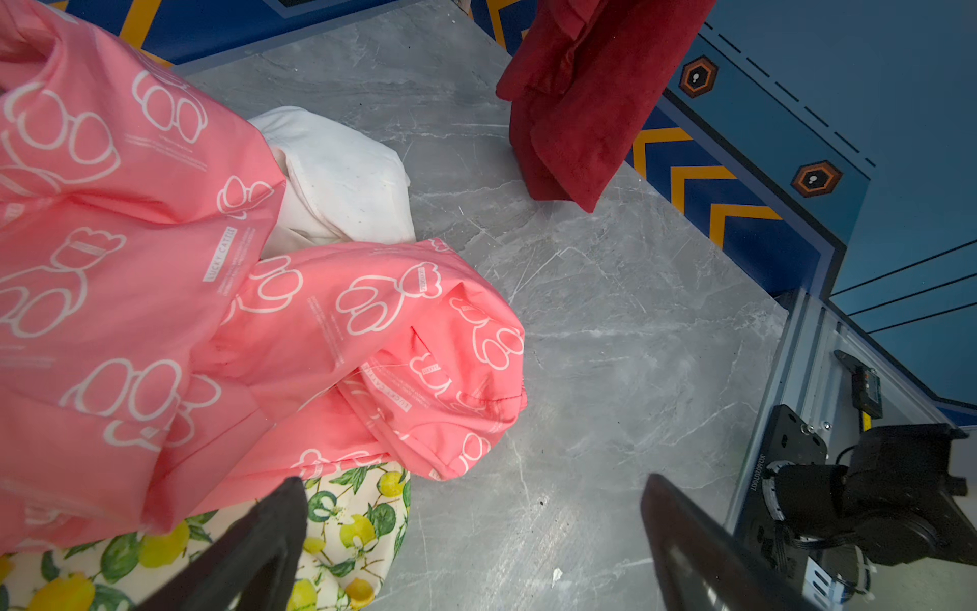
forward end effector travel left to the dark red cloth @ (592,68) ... 12.2 inches
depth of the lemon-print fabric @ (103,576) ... 6.9 inches
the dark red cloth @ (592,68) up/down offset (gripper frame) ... 4.9 inches up
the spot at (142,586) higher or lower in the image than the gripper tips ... lower
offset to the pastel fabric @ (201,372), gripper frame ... 5.5 inches left, 0.8 inches down, 3.1 inches forward
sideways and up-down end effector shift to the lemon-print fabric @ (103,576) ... 7.5 inches left, 4.3 inches down
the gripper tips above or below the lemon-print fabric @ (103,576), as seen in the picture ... above
